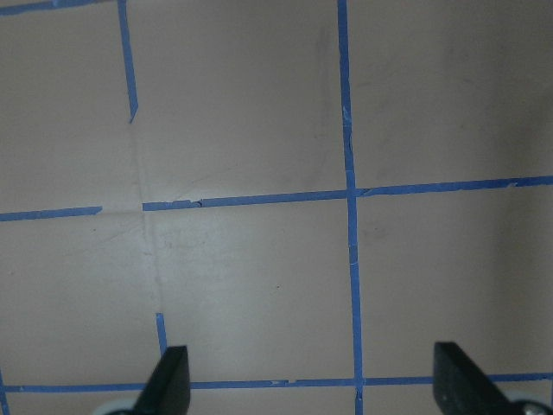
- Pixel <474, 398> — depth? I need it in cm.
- Maybe 11 cm.
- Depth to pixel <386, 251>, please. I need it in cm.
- Estimated at 47 cm.
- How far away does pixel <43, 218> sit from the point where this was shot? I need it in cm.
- 50 cm.
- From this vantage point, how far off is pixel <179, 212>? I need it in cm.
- Roughly 48 cm from the viewpoint.
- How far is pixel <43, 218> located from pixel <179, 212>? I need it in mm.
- They're about 173 mm apart.
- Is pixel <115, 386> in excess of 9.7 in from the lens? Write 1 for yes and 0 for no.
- 1
